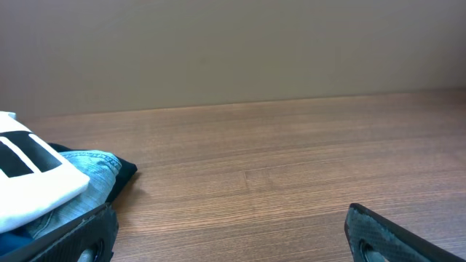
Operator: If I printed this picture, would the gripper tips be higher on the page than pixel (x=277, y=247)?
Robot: Yes.
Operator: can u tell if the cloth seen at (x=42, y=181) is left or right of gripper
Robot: From what I can see, left.
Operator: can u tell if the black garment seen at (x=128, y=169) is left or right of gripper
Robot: From what I can see, left.
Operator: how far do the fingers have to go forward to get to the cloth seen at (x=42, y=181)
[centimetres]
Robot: The cloth seen at (x=42, y=181) is 12 centimetres ahead.
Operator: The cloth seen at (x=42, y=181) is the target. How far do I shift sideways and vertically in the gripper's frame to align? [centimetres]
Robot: Aligning the claw with the cloth seen at (x=42, y=181) in the end effector's frame takes 19 centimetres to the left and 8 centimetres down.
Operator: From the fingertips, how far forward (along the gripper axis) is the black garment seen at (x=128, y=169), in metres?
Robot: 0.22 metres.
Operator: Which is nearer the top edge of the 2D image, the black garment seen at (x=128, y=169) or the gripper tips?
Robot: The black garment seen at (x=128, y=169) is nearer the top of the 2D image than the gripper tips.
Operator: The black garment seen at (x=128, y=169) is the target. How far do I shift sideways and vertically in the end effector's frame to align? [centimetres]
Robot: It's 16 centimetres to the left and 14 centimetres down in the gripper's frame.
